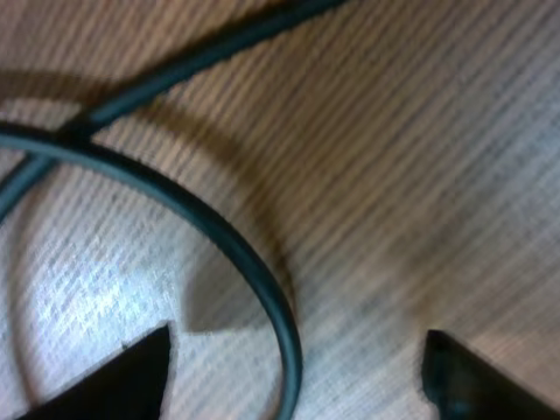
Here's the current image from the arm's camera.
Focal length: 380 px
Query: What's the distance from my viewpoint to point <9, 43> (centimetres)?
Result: 8.6
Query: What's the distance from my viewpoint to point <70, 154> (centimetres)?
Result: 8.7
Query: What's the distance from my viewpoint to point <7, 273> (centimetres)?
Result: 10.5
